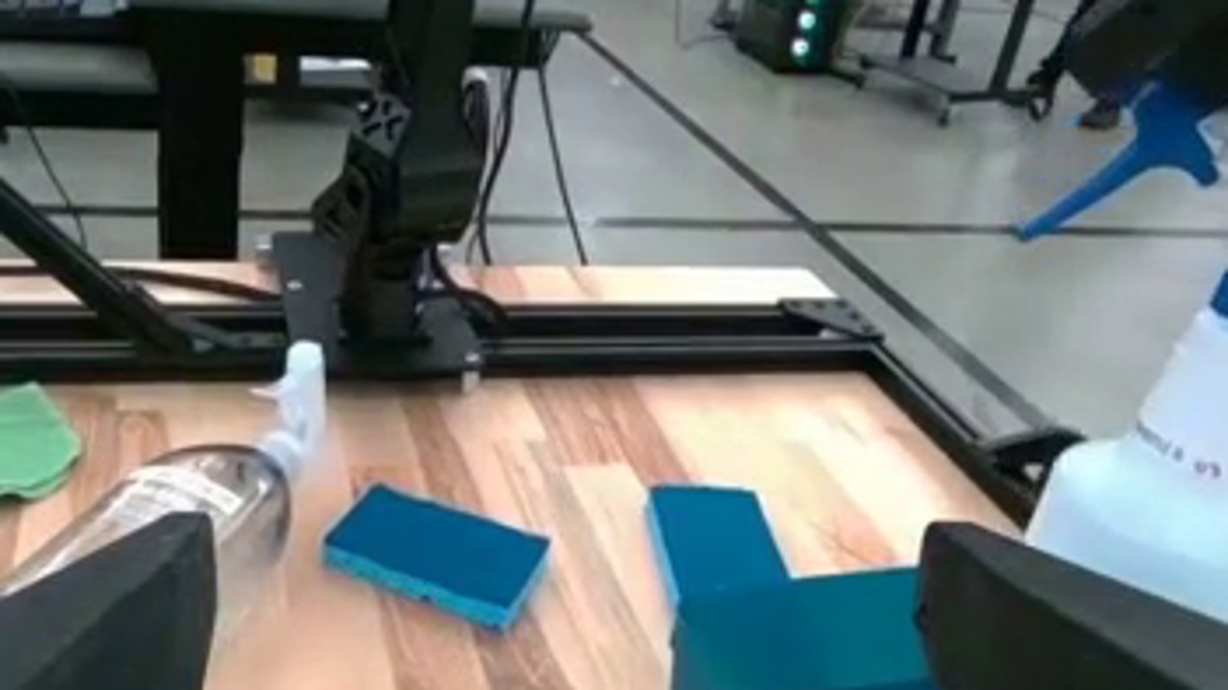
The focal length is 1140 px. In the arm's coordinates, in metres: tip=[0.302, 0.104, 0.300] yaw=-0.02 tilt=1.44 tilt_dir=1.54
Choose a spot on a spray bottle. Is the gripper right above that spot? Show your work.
Spray bottle: at (1212, 401)
Spot straight below the gripper: below the picture
Gap right in the picture ≈ 0.269 m
Gap up in the picture ≈ 0.265 m
Picture right, in the arm's axes = (cos(yaw), sin(yaw)) = (cos(-0.02), sin(-0.02)) = (1.000, -0.020)
Picture up, in the arm's axes = (-sin(yaw), cos(yaw)) = (0.020, 1.000)
Move = gap right × picture right + gap up × picture up = 0.269 × (1.000, -0.020) + 0.265 × (0.020, 1.000) = (0.274, 0.260) m
Target = tip + move = (0.302, 0.104) + (0.274, 0.260) = (0.576, 0.364) m
Length of the move = √(0.274² + 0.260²) = 0.378 m
Lined up (within 0.02 m)? 0.378 ≥ 0.02, so no
